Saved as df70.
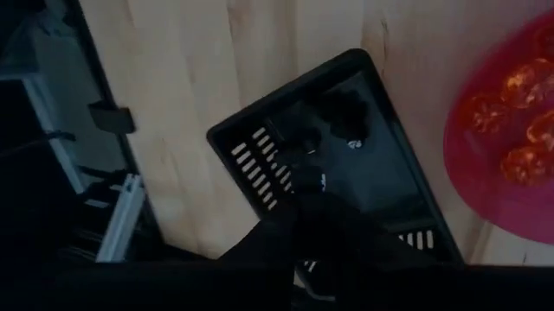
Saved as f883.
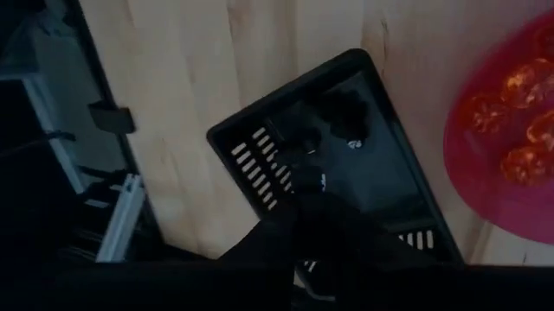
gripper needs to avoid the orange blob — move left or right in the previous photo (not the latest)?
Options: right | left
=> left
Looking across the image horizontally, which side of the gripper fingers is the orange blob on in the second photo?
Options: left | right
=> right
